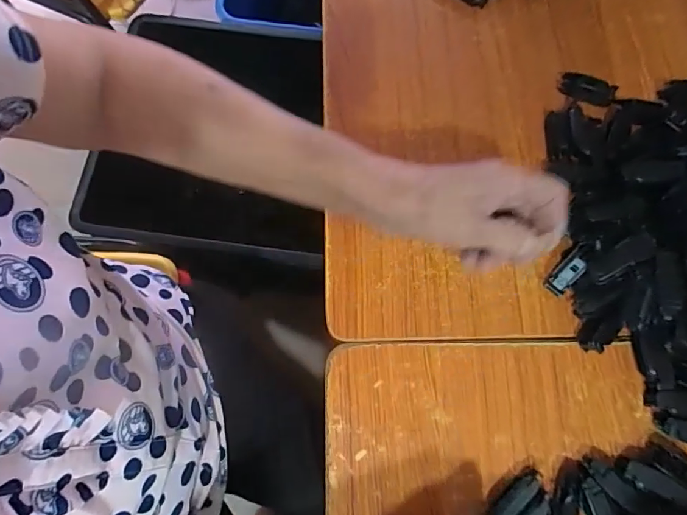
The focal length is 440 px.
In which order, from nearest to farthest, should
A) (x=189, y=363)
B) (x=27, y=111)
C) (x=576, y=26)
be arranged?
(x=27, y=111) → (x=189, y=363) → (x=576, y=26)

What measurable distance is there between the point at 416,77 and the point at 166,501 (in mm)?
426

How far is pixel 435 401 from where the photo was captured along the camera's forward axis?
1.118 ft

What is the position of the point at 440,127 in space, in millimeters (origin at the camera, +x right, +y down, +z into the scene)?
(89, -120, 404)

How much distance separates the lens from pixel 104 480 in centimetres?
27.9

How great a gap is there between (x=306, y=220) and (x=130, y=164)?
401 mm

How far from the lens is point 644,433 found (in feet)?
1.09

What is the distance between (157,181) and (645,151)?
89.8 centimetres

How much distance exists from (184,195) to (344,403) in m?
0.78

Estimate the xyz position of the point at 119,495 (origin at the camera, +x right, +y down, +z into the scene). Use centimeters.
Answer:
(-14.6, 15.5, 28.7)

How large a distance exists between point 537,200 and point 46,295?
11.68 inches

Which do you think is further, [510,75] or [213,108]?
[510,75]

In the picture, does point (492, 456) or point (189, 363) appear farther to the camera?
point (189, 363)

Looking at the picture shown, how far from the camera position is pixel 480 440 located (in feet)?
1.10

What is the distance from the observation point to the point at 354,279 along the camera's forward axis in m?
0.37

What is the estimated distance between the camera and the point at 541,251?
0.28 m

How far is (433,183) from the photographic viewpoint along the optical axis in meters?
0.26

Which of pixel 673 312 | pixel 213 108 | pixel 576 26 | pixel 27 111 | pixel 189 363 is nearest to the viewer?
pixel 27 111

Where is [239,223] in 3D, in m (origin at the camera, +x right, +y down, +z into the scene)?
(-0.235, -0.078, 0.994)

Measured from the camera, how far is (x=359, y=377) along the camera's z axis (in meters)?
0.34

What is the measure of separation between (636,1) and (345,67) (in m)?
0.31

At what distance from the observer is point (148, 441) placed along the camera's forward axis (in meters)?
0.30

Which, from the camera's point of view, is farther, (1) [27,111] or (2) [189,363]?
(2) [189,363]
